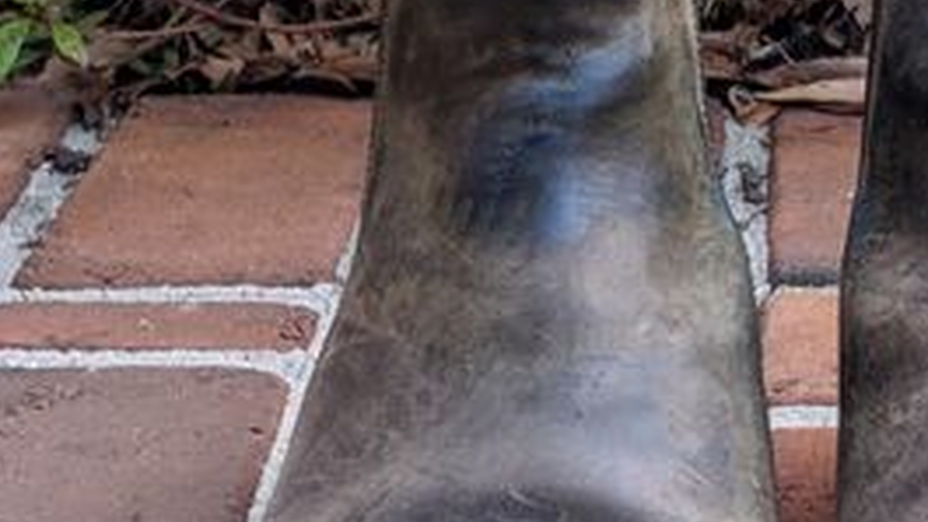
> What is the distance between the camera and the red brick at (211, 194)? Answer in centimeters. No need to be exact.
Around 101 cm.
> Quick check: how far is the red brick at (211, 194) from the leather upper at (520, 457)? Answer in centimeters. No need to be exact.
I get 34 cm.
